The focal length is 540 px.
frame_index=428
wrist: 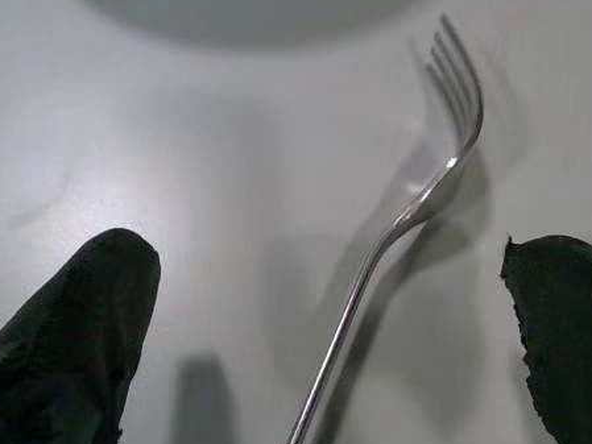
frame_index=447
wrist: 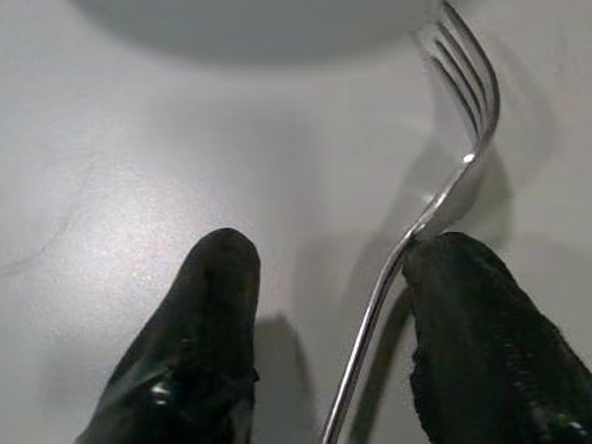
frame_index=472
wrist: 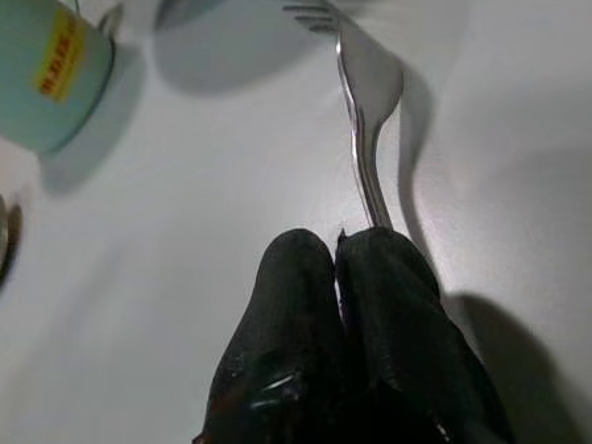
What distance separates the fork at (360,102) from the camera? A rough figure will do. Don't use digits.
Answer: fourteen centimetres
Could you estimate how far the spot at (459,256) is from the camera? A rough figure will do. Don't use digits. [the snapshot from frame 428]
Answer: fourteen centimetres
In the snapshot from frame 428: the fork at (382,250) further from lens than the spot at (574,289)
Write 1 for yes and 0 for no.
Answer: 1
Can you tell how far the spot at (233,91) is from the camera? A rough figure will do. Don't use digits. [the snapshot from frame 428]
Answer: sixteen centimetres
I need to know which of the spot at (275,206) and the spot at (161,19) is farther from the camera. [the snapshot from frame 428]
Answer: the spot at (161,19)
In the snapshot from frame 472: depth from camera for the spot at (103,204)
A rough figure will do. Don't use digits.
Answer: twenty-two centimetres
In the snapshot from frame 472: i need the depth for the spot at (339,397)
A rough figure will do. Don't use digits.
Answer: six centimetres
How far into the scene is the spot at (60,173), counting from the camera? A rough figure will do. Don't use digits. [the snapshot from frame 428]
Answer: fifteen centimetres
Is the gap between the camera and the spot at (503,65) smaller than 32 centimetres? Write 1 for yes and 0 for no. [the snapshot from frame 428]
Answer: 1
